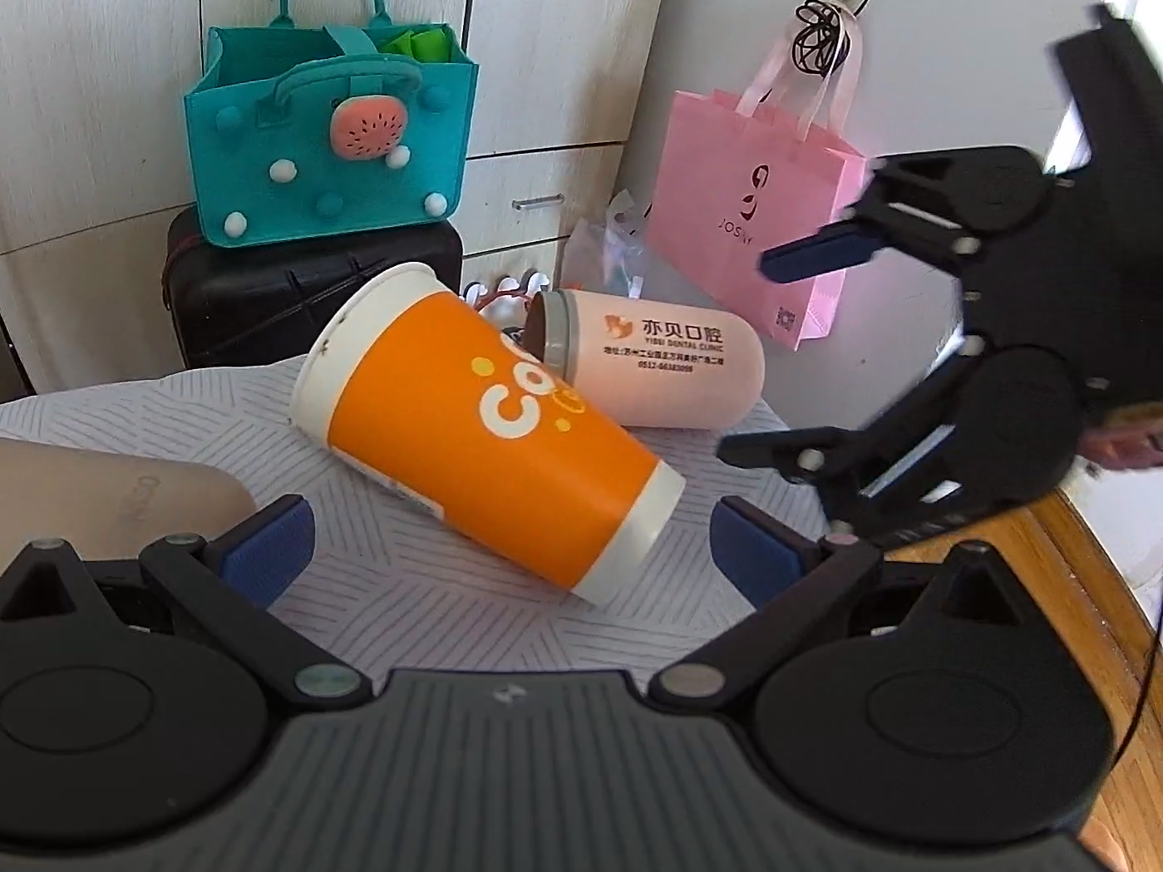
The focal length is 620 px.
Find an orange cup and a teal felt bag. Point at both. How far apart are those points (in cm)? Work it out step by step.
Orange cup: pixel (407, 385), depth ≈ 21.2 cm
Teal felt bag: pixel (329, 130), depth ≈ 56.3 cm
Gap in the image plane ≈ 27.1 cm
Depth gap = 56.3 - 21.2 = 35.1 cm
Distance = √(gap in the image plane² + depth gap²) = √(27.1² + 35.1²) = 44.3 cm
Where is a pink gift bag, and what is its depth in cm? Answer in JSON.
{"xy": [749, 178], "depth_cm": 75.1}
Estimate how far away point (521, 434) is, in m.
0.208
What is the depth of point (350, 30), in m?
0.591
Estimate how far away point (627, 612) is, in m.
0.232
